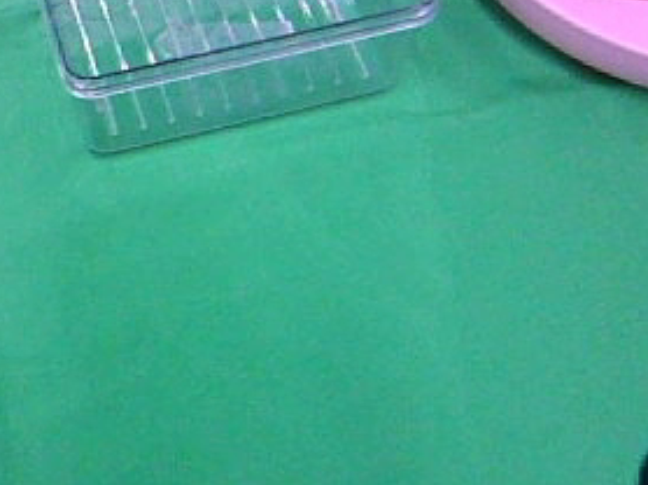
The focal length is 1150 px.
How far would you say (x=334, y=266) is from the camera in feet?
1.313

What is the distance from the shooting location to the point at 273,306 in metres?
0.390

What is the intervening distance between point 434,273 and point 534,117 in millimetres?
80

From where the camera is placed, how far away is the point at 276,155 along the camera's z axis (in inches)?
16.57

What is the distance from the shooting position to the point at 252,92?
0.418 meters

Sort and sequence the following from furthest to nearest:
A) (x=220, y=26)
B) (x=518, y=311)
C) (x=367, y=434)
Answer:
(x=220, y=26) > (x=518, y=311) > (x=367, y=434)

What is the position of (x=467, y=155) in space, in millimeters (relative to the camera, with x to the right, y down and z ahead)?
(51, -32, 430)

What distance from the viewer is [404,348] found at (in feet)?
1.272

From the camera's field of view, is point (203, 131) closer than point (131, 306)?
No

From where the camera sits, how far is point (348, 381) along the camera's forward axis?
0.380 metres

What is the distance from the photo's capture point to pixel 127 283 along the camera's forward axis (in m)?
0.388

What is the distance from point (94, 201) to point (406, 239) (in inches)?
4.36

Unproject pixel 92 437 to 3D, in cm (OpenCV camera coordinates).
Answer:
(-7.3, 6.2, 35.9)

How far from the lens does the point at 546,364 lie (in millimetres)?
391

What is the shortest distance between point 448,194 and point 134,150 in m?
0.114

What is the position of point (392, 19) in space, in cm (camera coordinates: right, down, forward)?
(2.3, -7.6, 40.0)

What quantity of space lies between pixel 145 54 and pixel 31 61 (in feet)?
0.145

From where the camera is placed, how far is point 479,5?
46.8 centimetres

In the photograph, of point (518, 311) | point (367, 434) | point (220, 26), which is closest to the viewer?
point (367, 434)

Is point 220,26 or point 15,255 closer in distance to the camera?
point 15,255

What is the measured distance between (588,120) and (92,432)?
0.712 ft

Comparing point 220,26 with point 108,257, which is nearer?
point 108,257
